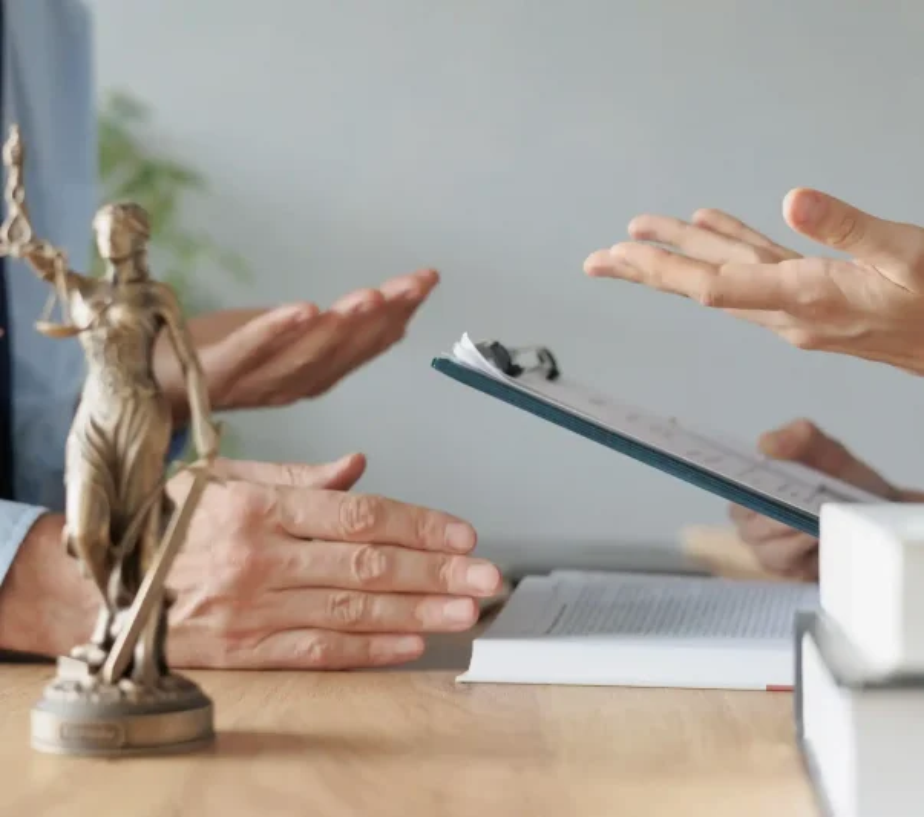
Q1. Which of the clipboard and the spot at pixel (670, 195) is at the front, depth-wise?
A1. The clipboard.

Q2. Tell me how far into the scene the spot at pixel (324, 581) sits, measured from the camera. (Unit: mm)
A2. About 1125 mm.

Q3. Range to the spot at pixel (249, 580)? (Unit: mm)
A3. About 1125 mm.

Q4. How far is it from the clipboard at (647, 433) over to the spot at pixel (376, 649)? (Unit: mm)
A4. About 185 mm.

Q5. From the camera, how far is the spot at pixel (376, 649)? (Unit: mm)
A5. About 1112 mm.

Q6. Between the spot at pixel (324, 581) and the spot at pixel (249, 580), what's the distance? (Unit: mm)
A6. About 40 mm.

